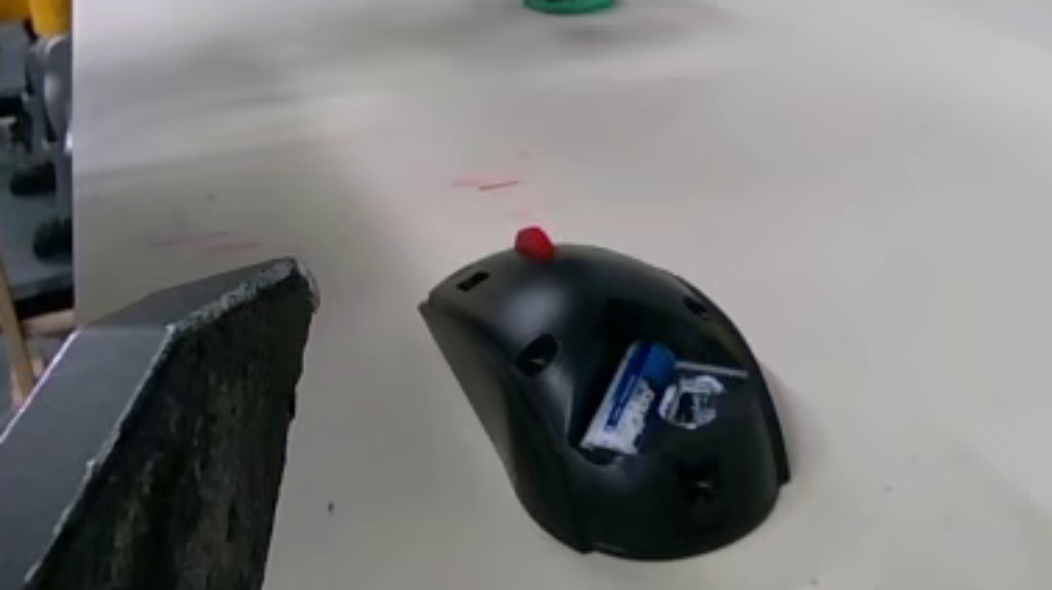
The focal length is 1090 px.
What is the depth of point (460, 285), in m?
0.275
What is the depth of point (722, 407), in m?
0.227
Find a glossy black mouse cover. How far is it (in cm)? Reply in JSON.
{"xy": [619, 396], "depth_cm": 22.7}
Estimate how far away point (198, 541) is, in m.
0.074
